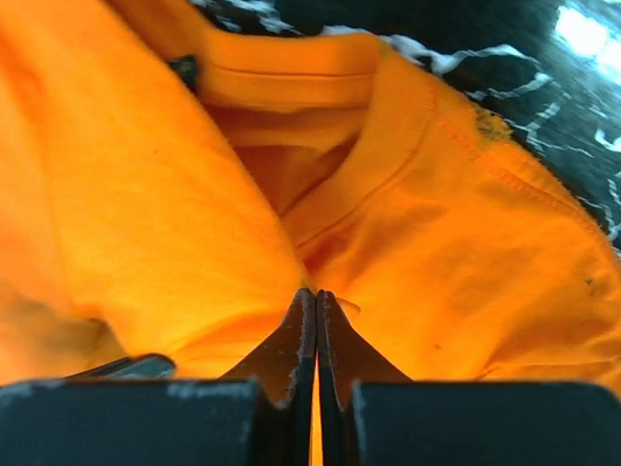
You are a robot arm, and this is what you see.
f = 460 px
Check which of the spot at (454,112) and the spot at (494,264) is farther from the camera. the spot at (494,264)
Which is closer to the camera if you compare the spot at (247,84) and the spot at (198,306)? the spot at (247,84)
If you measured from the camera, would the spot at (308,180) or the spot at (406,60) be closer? the spot at (406,60)
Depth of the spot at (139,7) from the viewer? 160mm
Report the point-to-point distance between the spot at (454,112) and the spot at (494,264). 59mm
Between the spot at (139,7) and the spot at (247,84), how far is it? 46mm
